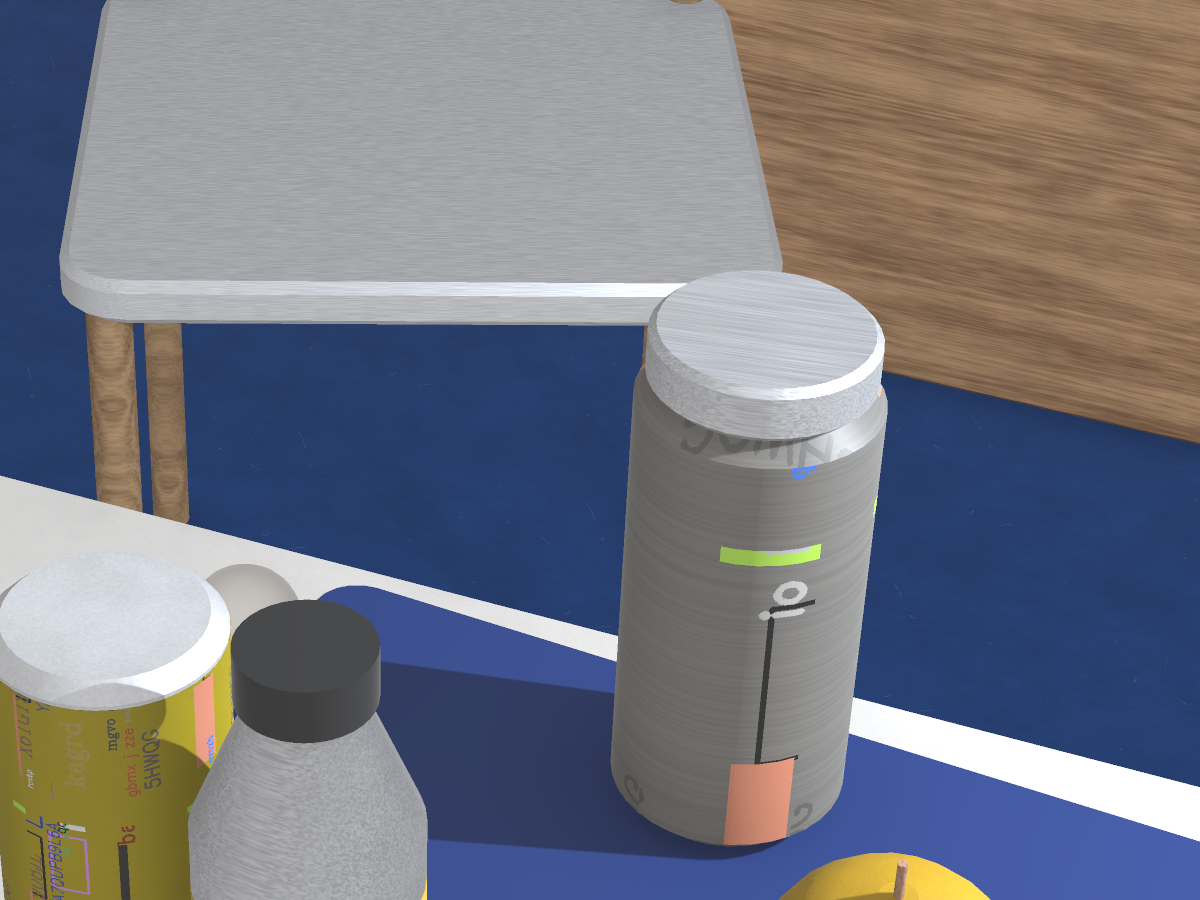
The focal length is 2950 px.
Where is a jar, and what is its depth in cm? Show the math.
Location: (746, 554)
Edge pixels: (719, 845), (772, 271)
Size in pixels = √((772 − 719)² + (845 − 271)²) = 576 px
Actual size ≈ 15.2 cm
Distance from the camera = focal length × actual size ÷ size in pixels = 2950 × 15.2 ÷ 576 = 77.8 cm
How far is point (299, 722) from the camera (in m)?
0.58
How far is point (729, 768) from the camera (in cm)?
75.4
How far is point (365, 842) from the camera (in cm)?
59.9
